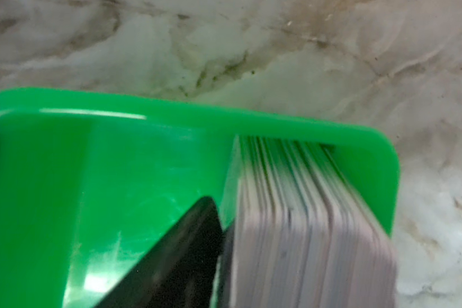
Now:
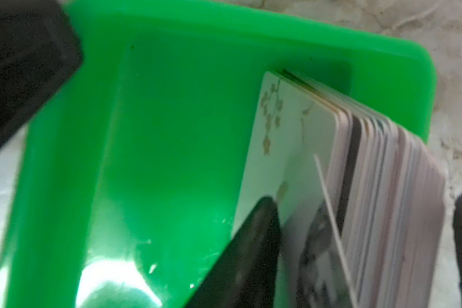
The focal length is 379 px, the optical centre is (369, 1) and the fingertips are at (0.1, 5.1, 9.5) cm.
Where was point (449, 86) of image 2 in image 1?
[461, 137]
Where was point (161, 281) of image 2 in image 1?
out of view
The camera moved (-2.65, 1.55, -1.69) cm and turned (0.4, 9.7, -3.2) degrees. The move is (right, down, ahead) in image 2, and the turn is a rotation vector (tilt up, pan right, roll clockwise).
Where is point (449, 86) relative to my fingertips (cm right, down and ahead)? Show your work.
Same point in image 1: (461, 137)
Lens distortion: small
Corrected for the turn = (461, 137) rotated by (-0.4, -9.7, 3.2) degrees = (388, 140)
Shift in x = 388 - 449 = -61 px
Pixels from centre = 388 - 369 = 19 px
Depth = (focal length * move right - pixels from centre * move ahead) / shift = (379 * (-2.65) - 19 * (-1.69)) / (-61) = (-1004.35 - (-32.11)) / (-61) = -972.24 / (-61) = 15.9 cm
Right of the camera ~ 3.4 cm
Down from the camera ~ 3.3 cm
From the fingertips = (right, down, depth) - fingertips = (3.4, 3.3, 15.9) - (0.1, 5.1, 9.5) = (3.3, -1.8, 6.4) cm
If I closed now, would that point be between the fingertips? no
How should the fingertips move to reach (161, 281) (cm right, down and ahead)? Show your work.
Same point in image 1: out of view, so can't triangulate
Depth by eye ~ 12.1 cm
Right of the camera ~ -6.7 cm
Down from the camera ~ 8.3 cm
From the fingertips = (right, down, depth) - fingertips = (-6.7, 8.3, 12.1) - (0.1, 5.1, 9.5) = (-6.8, 3.2, 2.6) cm
If I closed now, would that point be between the fingertips? no
